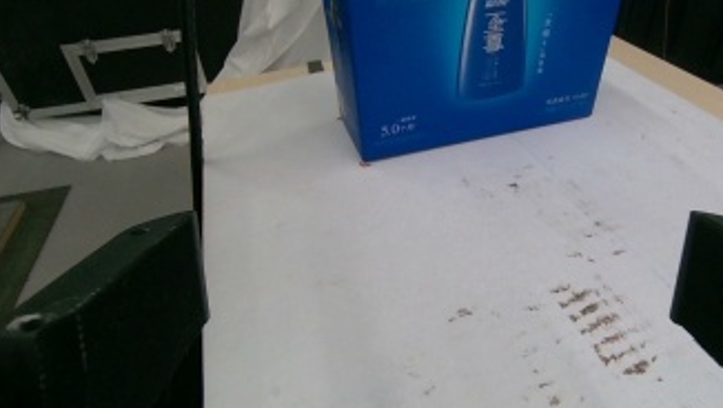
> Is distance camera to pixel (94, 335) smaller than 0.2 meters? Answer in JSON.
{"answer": true}
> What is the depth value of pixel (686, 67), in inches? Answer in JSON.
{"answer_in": 67.6}
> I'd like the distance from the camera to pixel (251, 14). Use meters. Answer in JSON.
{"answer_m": 1.721}
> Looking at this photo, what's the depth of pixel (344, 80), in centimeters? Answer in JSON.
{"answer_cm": 44.6}
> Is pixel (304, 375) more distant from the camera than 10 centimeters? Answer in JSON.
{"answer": true}
